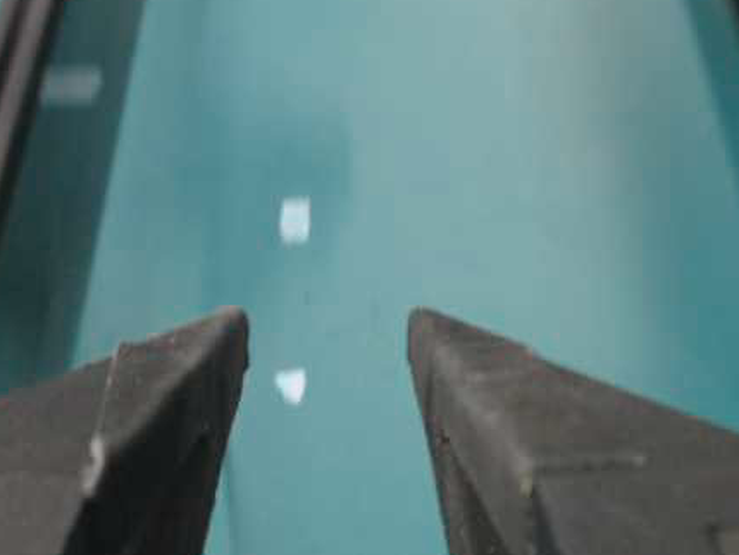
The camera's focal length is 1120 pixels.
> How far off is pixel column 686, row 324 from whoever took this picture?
400 mm.
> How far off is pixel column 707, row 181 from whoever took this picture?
445 mm.
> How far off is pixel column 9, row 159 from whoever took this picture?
376 mm.
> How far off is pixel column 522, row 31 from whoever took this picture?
490 mm.
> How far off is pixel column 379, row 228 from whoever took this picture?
414 mm.
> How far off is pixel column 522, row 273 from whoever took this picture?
407 mm.
